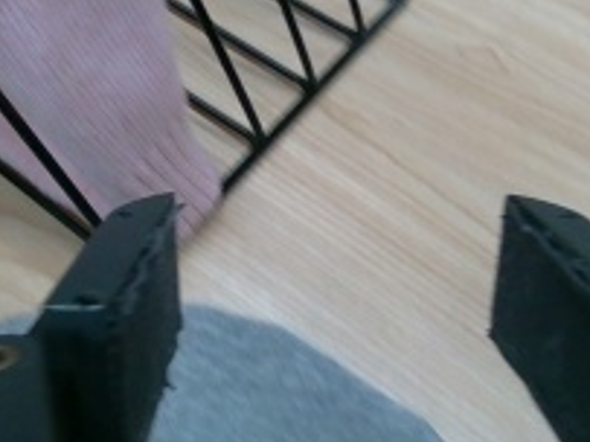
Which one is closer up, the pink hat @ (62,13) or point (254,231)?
pink hat @ (62,13)
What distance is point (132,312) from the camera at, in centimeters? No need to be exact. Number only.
7
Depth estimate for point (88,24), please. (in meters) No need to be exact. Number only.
0.13
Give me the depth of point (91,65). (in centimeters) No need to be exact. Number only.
14
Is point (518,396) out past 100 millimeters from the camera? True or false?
True
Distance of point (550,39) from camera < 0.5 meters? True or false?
True
